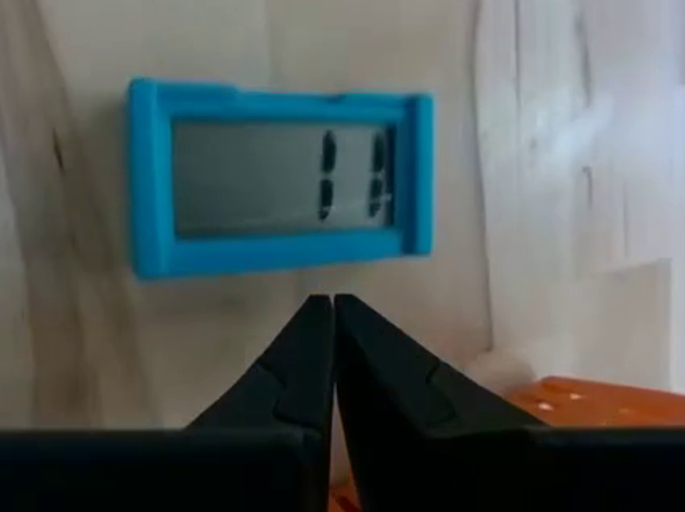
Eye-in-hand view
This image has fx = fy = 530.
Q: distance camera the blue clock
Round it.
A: The blue clock sits about 4 inches away.
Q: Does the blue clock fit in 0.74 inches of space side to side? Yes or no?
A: No.
